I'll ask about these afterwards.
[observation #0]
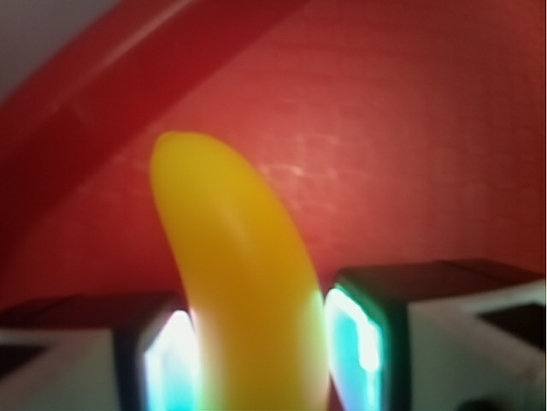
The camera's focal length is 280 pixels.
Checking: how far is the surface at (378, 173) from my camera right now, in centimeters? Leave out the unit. 8.0
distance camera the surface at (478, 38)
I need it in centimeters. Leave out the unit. 8.3
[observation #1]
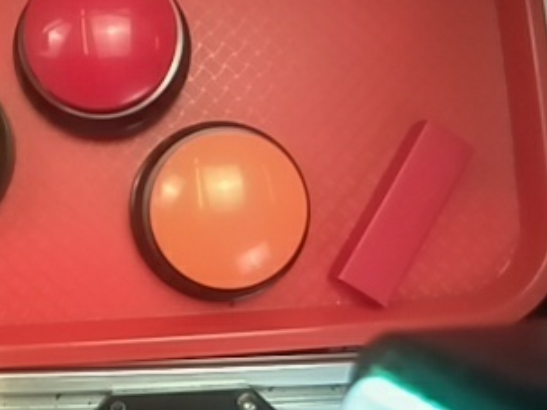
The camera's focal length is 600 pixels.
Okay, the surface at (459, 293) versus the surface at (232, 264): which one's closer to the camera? surface at (232, 264)
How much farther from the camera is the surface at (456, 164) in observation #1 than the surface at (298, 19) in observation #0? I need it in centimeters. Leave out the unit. 27.8
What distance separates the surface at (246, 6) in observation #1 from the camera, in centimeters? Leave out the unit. 34.1
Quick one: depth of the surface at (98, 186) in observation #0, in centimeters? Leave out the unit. 7.7
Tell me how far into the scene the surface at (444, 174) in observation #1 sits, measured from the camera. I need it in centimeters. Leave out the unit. 35.7
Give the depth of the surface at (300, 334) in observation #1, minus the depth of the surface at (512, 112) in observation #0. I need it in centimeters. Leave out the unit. 23.9
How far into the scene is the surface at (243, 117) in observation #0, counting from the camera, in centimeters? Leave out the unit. 8.0
